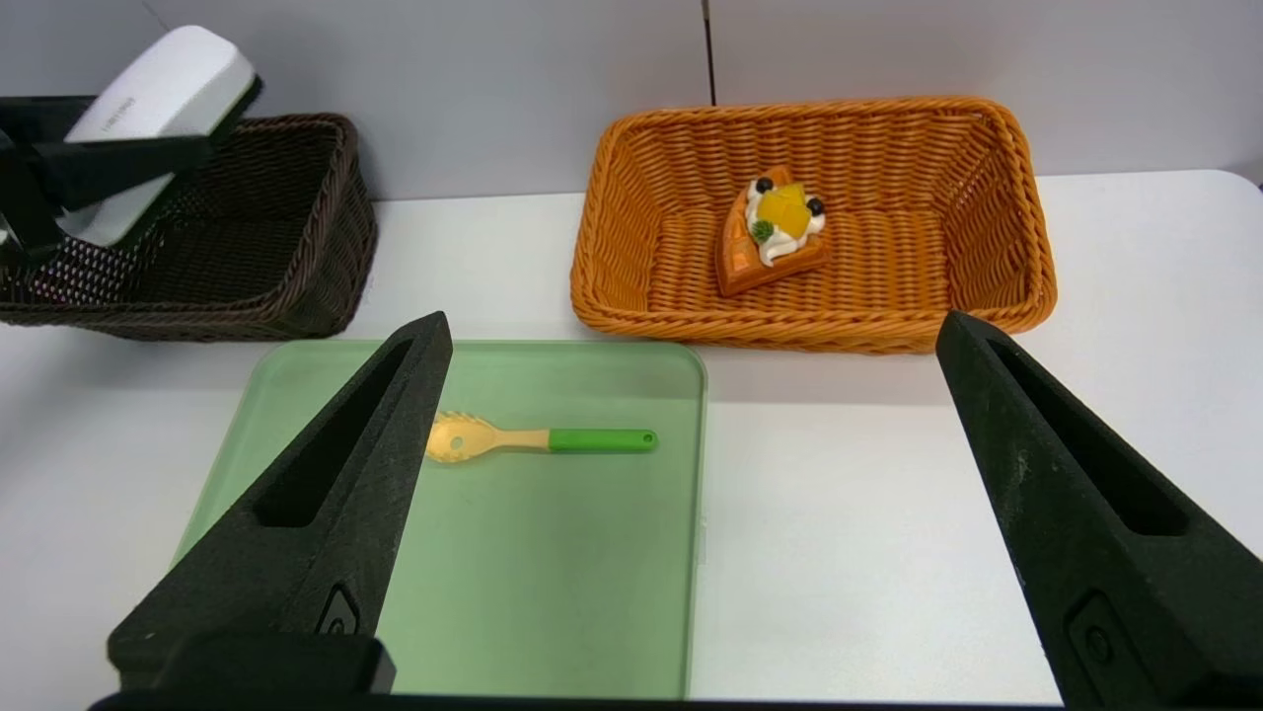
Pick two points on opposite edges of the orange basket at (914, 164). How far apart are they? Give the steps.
True size: about 29.5 cm
Edge pixels: (578, 234), (1043, 221)
Apparent size = sqrt((1043 - 578)^2 + (234 - 221)^2) = 465 px
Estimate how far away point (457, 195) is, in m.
0.609
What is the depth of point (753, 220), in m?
0.457
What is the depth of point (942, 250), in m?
0.479
